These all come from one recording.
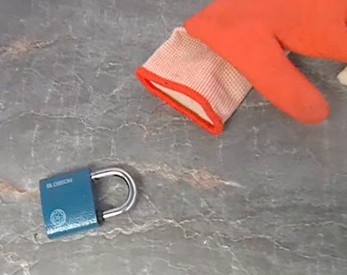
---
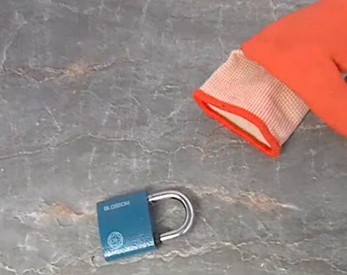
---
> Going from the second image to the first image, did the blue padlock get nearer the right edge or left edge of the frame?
left edge
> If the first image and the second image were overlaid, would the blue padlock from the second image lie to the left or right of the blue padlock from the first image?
right
